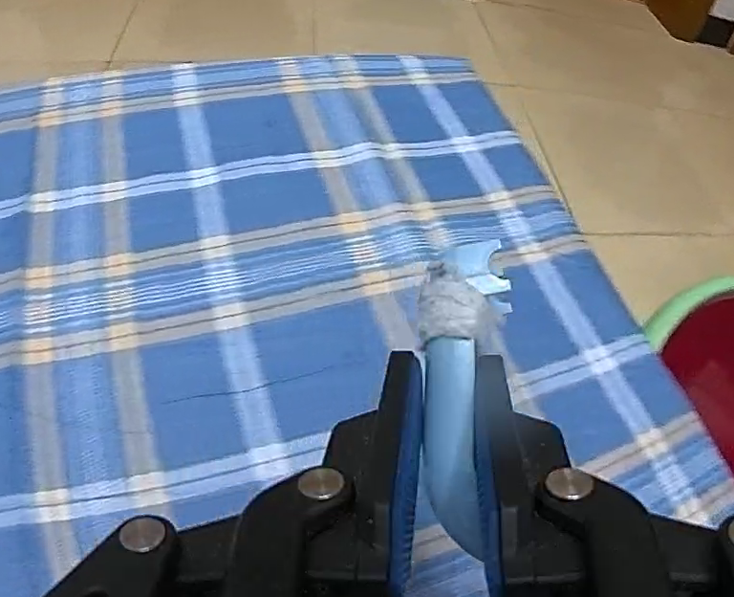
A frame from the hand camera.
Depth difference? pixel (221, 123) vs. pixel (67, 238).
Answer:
by 59 mm
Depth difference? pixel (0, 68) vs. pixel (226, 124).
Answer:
by 838 mm
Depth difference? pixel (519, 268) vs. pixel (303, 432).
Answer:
by 63 mm
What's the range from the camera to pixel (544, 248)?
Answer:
Close to 295 mm.
